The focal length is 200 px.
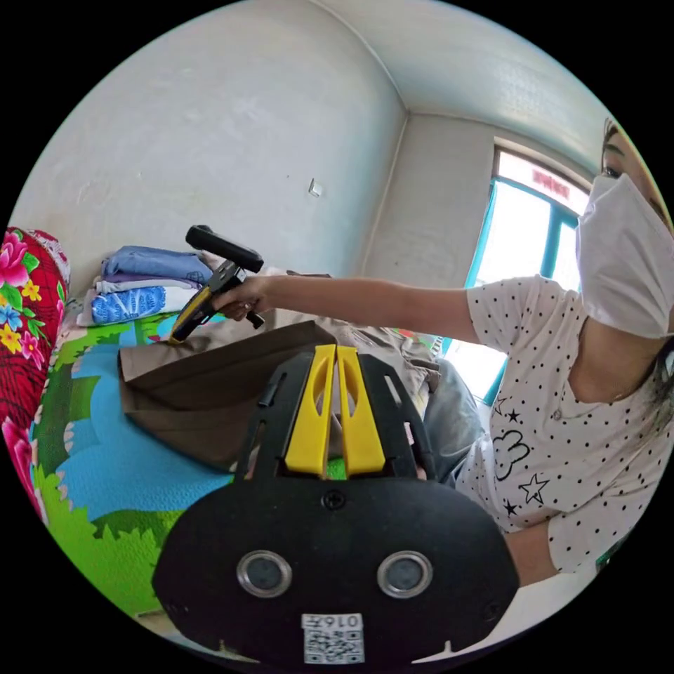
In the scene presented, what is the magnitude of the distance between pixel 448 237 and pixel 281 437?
2.38m

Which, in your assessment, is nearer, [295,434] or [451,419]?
[295,434]

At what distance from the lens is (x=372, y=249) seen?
2.20 meters

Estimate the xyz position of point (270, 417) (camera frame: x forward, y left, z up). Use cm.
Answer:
(7.5, 2.9, -3.0)

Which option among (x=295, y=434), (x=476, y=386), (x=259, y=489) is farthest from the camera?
(x=476, y=386)

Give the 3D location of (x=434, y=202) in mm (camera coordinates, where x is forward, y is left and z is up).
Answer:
(1724, -1038, 1564)

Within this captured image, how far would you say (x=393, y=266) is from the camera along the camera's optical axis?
84.20 inches

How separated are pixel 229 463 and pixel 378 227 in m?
2.51

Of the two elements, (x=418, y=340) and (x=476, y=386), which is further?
(x=476, y=386)

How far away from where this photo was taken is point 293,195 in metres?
1.09

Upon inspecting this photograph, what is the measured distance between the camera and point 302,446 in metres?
0.07

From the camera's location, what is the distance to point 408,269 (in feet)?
6.78

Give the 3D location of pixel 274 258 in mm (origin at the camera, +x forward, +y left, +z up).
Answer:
(1249, 457, 583)

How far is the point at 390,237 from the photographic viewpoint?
2.07 metres

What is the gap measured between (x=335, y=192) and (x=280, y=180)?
58.9 centimetres

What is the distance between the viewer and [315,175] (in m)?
1.13

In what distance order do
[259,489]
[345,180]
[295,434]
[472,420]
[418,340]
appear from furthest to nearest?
1. [345,180]
2. [418,340]
3. [472,420]
4. [295,434]
5. [259,489]

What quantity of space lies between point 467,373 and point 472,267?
55.25 inches

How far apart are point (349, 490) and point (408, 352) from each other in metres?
0.70

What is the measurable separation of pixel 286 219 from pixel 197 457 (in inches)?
54.86

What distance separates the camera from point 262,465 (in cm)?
5.7

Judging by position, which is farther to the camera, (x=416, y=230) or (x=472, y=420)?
(x=416, y=230)

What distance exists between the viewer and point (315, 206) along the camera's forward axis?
1.29 meters
